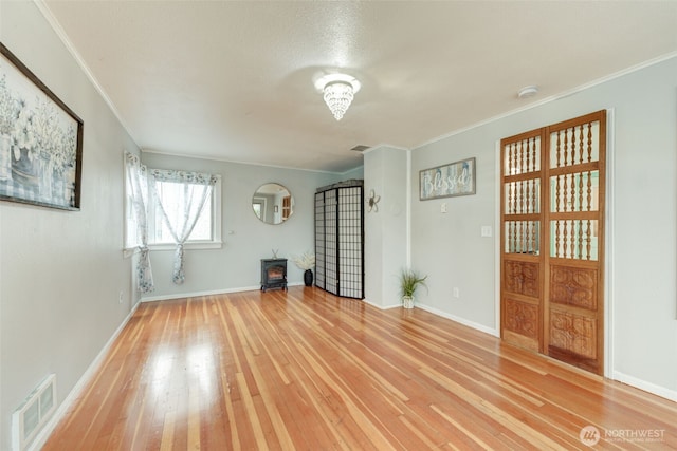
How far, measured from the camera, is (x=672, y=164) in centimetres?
191

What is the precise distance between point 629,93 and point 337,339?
3.29 meters

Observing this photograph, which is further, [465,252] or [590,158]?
[465,252]

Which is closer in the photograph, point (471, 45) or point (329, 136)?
point (471, 45)

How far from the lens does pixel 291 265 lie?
5.61 meters

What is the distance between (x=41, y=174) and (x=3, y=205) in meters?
0.35

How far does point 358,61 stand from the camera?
197 cm

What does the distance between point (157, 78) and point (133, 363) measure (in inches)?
95.9

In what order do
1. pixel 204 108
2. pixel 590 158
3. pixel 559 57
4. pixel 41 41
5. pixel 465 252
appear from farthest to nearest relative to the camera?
1. pixel 465 252
2. pixel 204 108
3. pixel 590 158
4. pixel 559 57
5. pixel 41 41

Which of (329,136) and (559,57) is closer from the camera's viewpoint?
(559,57)

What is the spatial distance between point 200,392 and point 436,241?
3.13 m

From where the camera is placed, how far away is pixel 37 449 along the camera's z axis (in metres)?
1.43

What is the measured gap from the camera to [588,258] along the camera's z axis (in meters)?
2.31

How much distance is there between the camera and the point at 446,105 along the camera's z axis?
271 cm

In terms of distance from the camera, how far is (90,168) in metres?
2.19

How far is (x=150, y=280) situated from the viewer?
3.92 meters

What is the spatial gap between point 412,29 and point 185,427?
277 cm

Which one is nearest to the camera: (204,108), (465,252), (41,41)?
(41,41)

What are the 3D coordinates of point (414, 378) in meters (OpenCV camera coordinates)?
(0.60, 1.23, 2.18)

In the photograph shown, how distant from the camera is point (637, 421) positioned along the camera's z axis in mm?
1698

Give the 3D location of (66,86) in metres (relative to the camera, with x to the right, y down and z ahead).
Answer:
(-1.78, -0.91, 1.78)

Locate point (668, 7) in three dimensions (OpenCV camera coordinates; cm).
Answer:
(180, -119, 149)

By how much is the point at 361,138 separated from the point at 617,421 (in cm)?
350
